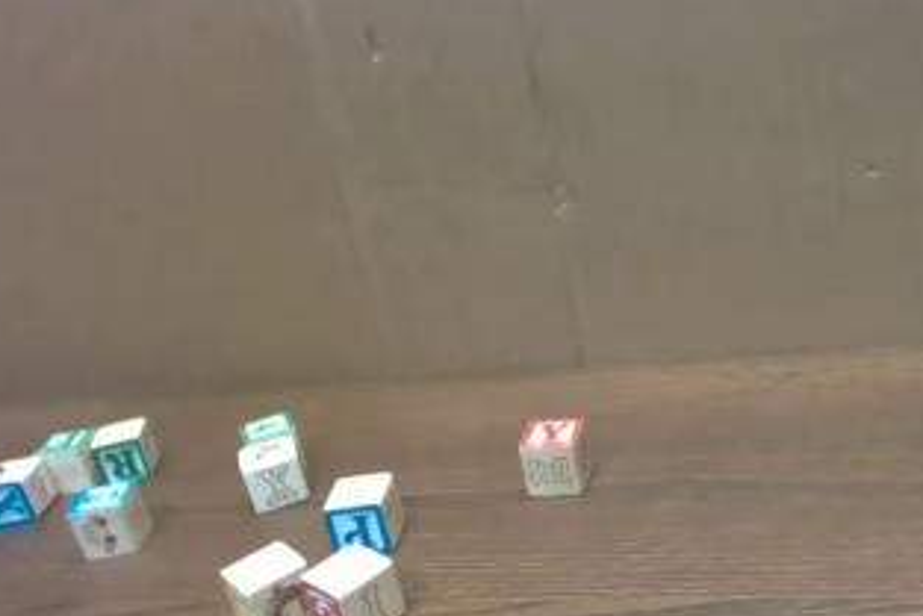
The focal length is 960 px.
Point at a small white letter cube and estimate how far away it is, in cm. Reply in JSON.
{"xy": [263, 579], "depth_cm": 42.5}
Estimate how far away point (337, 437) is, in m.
0.620
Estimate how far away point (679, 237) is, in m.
0.611
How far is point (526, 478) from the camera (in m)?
0.511
